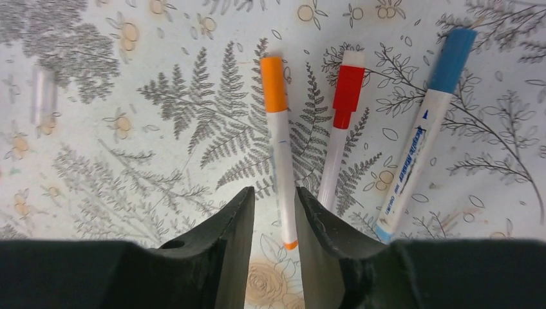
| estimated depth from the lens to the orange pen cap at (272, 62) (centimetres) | 15.3 |
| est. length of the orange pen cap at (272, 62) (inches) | 1.2 |
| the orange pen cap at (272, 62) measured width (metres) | 0.012 |
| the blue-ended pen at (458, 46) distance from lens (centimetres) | 13.6 |
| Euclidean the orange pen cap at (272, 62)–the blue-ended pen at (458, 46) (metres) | 0.094 |
